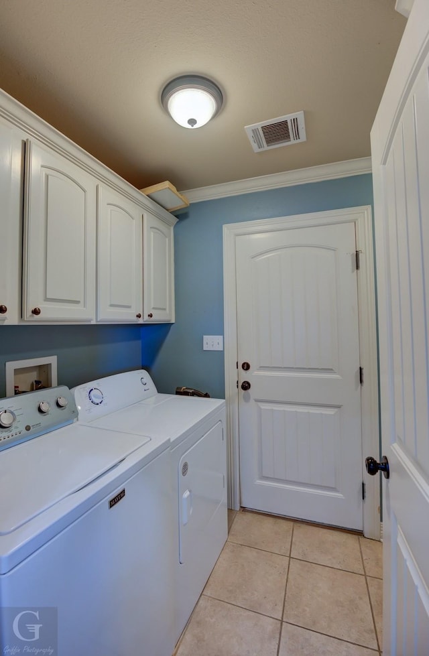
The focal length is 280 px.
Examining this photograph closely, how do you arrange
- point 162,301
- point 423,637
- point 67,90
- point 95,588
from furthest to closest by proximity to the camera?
point 162,301
point 67,90
point 95,588
point 423,637

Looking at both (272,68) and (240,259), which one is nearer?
(272,68)

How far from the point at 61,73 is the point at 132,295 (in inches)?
40.7

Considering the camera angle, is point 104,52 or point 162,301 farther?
point 162,301

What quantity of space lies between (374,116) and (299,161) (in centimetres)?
46

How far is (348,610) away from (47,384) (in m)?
1.90

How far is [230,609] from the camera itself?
4.43 feet

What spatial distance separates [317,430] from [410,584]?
1.25 m

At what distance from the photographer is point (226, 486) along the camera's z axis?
1.87m

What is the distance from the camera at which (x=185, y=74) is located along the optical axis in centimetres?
116

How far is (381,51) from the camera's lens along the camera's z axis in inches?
42.6

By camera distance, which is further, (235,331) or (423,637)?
(235,331)

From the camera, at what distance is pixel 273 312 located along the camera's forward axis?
6.52 ft

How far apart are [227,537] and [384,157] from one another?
85.0 inches

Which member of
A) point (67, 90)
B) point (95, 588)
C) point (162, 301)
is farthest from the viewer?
point (162, 301)

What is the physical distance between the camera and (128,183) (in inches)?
63.9

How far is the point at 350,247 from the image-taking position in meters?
1.82

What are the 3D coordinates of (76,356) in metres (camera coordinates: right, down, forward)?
(-0.86, 0.18, 1.73)

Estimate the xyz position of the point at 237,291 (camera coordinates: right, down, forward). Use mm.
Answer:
(174, -272, 2078)

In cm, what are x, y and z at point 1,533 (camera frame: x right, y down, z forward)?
(-49, 47, 64)

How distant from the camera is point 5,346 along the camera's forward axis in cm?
134

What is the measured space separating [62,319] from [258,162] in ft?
5.01

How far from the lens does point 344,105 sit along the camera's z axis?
1344 mm
